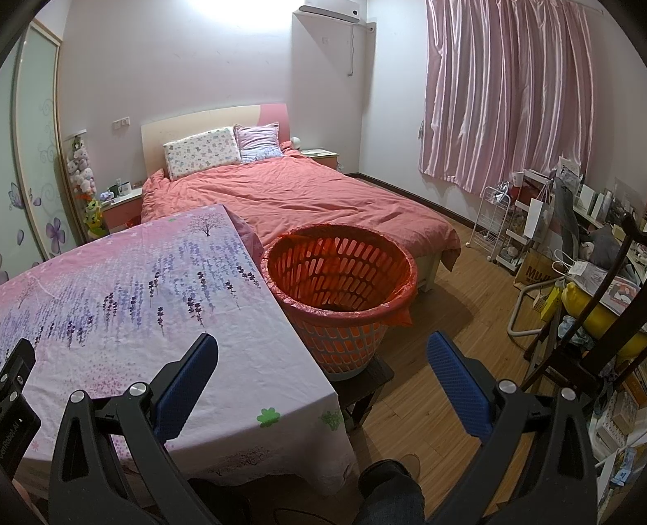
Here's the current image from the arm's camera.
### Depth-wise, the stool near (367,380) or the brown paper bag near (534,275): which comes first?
It looks like the stool is nearer.

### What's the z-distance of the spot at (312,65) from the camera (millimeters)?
The camera is 2200 millimeters from the spot at (312,65).

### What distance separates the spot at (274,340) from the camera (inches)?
11.2 inches from the camera.

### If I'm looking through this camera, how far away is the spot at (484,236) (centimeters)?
Approximately 197.8 centimeters.

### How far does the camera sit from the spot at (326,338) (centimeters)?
Roughly 37.8 centimeters from the viewpoint.

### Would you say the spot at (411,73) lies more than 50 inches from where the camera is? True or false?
True.

